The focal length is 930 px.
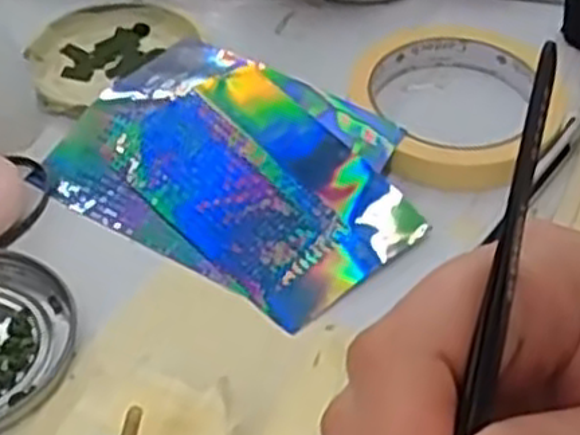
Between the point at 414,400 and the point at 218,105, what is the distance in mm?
277

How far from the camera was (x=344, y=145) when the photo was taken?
0.393 metres

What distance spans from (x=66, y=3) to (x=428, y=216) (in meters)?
0.243

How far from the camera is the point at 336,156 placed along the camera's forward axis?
1.273ft

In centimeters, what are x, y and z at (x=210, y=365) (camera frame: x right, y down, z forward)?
(-2.8, 5.3, 33.4)

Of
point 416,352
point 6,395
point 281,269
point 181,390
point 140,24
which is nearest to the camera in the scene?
point 416,352

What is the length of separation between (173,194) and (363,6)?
0.167 meters

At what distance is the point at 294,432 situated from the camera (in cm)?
31.2

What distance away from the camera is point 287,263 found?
1.186 feet

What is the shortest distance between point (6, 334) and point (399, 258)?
0.146 meters

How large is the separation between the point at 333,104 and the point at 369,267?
0.091 metres

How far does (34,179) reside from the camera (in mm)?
404

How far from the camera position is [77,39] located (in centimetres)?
46.5

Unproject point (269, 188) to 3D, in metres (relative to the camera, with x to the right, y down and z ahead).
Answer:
(-0.008, -0.012, 0.382)

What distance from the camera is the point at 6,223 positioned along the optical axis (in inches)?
14.55

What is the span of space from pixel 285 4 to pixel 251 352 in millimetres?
217

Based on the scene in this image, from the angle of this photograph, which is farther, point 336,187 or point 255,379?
point 336,187

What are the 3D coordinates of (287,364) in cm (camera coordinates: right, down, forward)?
(0.0, 5.3, 33.3)

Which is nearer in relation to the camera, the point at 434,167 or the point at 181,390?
the point at 181,390

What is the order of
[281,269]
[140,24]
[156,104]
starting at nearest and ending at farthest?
[281,269]
[156,104]
[140,24]

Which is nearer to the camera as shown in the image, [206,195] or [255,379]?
[255,379]

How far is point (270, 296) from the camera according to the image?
0.355 metres

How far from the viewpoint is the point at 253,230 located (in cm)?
37.2
